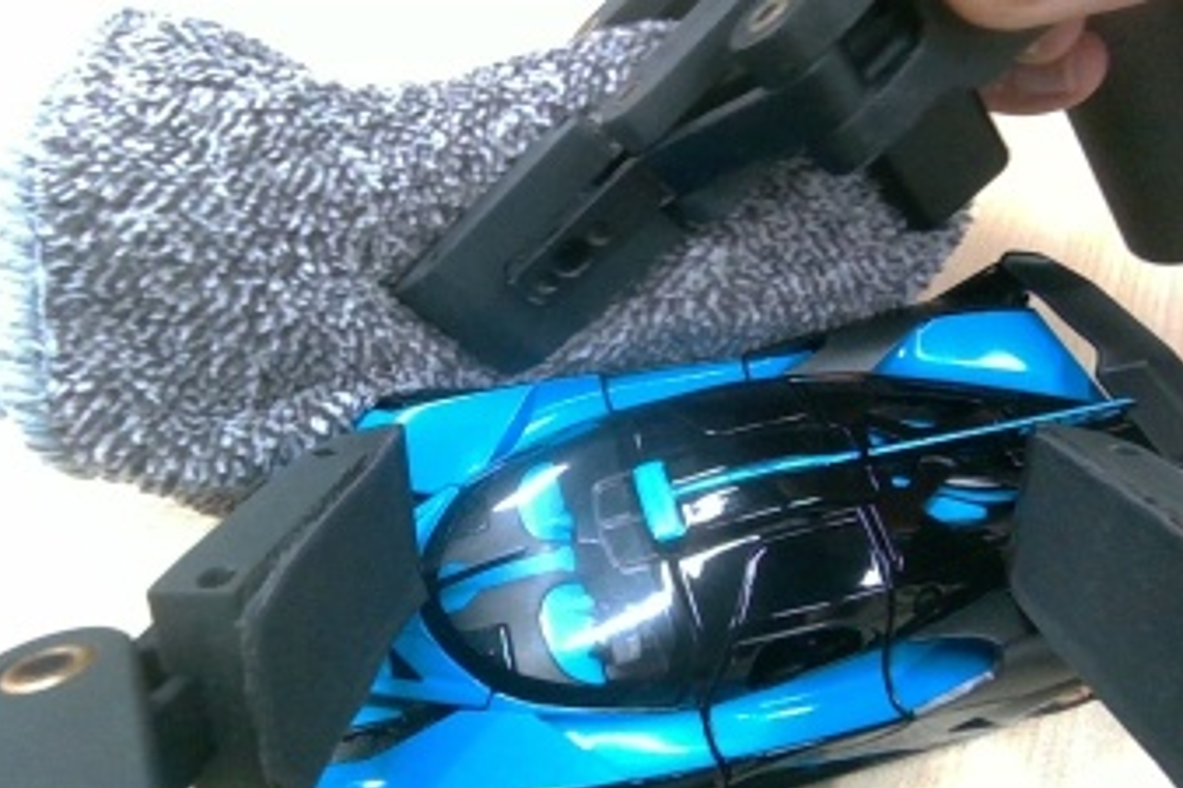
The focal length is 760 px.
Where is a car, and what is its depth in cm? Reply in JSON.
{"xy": [719, 621], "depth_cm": 9.4}
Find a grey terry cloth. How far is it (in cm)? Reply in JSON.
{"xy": [173, 323], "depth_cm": 10.1}
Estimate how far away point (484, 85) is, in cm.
10.7
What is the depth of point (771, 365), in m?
0.12
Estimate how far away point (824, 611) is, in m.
0.10
